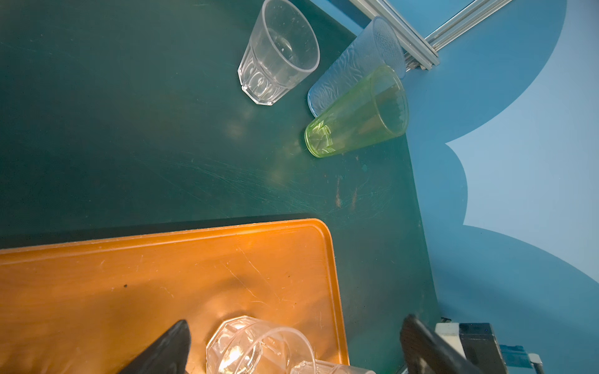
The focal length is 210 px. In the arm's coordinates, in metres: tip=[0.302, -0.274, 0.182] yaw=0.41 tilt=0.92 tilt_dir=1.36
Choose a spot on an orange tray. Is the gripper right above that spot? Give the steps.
Orange tray: pixel (92, 298)
Where the gripper would land: (198, 291)
Offset right in the picture ≈ -0.082 m
Offset up in the picture ≈ 0.001 m
Picture right, in the arm's axes = (cos(yaw), sin(yaw)) = (cos(0.41), sin(0.41)) = (0.917, 0.399)
Picture up, in the arm's axes = (-sin(yaw), cos(yaw)) = (-0.399, 0.917)
Move = offset right · picture right + offset up · picture up = -0.082 · (0.917, 0.399) + 0.001 · (-0.399, 0.917) = (-0.076, -0.032) m
Target = tip + move = (0.302, -0.274) + (-0.076, -0.032) = (0.226, -0.306) m
Distance to move = √((-0.076)² + (-0.032)²) = 0.082 m
Lined up (within 0.02 m)? 0.082 ≥ 0.02, so no
